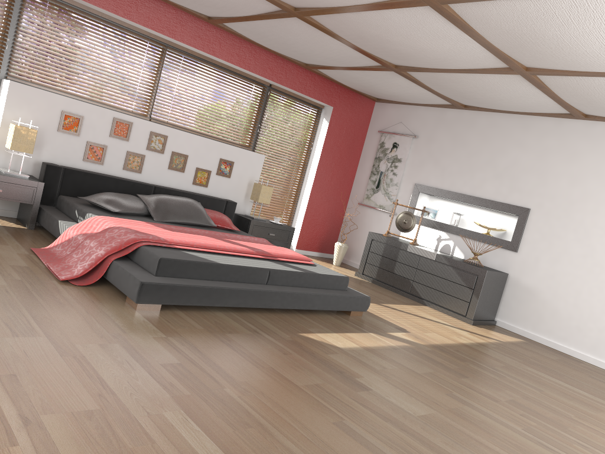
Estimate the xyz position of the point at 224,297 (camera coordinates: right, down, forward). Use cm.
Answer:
(-53, 47, 354)

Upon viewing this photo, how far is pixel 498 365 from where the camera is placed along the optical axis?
419 cm

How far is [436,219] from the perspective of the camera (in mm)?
7010

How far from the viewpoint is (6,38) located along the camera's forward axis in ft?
15.5

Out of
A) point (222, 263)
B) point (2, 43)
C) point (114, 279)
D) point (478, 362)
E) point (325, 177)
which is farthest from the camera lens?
point (325, 177)

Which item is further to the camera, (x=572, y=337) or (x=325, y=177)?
(x=325, y=177)

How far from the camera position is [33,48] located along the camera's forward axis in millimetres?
4919

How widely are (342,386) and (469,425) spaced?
696mm

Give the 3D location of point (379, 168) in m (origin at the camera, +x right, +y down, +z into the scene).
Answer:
(1.10, -0.84, 7.49)

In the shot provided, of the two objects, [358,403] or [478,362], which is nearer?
[358,403]

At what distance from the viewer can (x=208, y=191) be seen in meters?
6.13

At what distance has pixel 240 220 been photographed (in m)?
6.23

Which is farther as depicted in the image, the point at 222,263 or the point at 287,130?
the point at 287,130

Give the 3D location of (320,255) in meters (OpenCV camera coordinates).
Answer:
(0.27, 0.42, 7.73)

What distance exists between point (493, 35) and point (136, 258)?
116 inches

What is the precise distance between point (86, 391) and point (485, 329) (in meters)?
4.49

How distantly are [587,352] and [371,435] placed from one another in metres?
3.90

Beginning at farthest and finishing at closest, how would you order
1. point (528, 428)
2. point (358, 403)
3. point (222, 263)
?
point (222, 263)
point (528, 428)
point (358, 403)

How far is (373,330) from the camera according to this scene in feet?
13.8

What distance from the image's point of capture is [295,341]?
3.39 meters

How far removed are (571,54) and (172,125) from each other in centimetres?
405

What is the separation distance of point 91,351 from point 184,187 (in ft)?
12.0

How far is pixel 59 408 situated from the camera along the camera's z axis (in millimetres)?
1887
